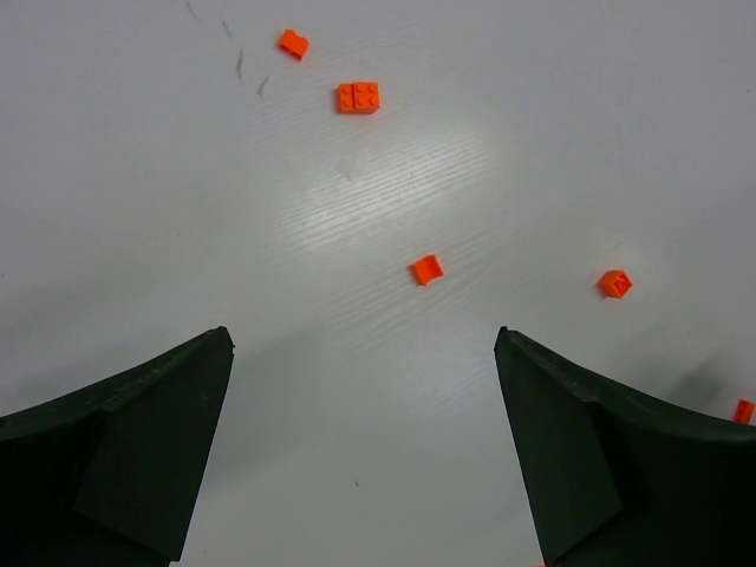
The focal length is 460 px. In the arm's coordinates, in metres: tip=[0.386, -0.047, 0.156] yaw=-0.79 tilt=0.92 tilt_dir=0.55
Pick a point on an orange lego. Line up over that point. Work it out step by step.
Orange lego: at (616, 284)
Going straight down, the gripper lands at: (303, 317)
Offset right in the image ≈ 0.240 m
Offset up in the image ≈ 0.019 m
Image right, in the arm's axes = (cos(yaw), sin(yaw)) = (cos(-0.79), sin(-0.79)) = (0.704, -0.710)
Image up, in the arm's axes = (-sin(yaw), cos(yaw)) = (0.710, 0.704)
Move = offset right × image right + offset up × image up = 0.240 × (0.704, -0.710) + 0.019 × (0.710, 0.704) = (0.182, -0.157) m
Goal = tip + move = (0.386, -0.047) + (0.182, -0.157) = (0.568, -0.204) m
Distance to move = √(0.182² + (-0.157)²) = 0.240 m
Lined up already (within 0.02 m)? 0.240 ≥ 0.02, so no
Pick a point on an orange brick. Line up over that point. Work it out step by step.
Orange brick: at (295, 44)
Going straight down, the gripper lands at: (303, 317)
Offset right in the image ≈ -0.005 m
Offset up in the image ≈ 0.165 m
Image right, in the arm's axes = (cos(yaw), sin(yaw)) = (cos(-0.79), sin(-0.79)) = (0.704, -0.710)
Image up, in the arm's axes = (-sin(yaw), cos(yaw)) = (0.710, 0.704)
Move = offset right × image right + offset up × image up = -0.005 × (0.704, -0.710) + 0.165 × (0.710, 0.704) = (0.114, 0.120) m
Goal = tip + move = (0.386, -0.047) + (0.114, 0.120) = (0.500, 0.073) m
Distance to move = √(0.114² + 0.120²) = 0.166 m
Lined up already (within 0.02 m)? 0.166 ≥ 0.02, so no
